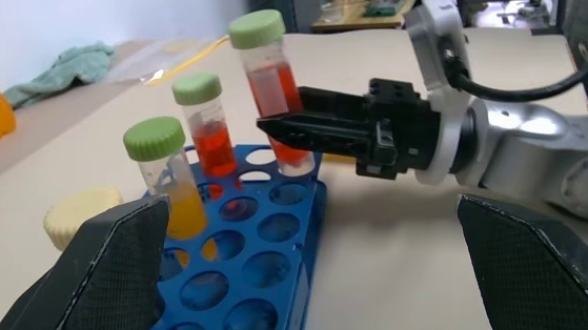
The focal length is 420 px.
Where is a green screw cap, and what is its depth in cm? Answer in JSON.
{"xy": [198, 87], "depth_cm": 28.7}
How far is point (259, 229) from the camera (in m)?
0.266
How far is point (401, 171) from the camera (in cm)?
28.1
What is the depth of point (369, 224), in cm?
31.6
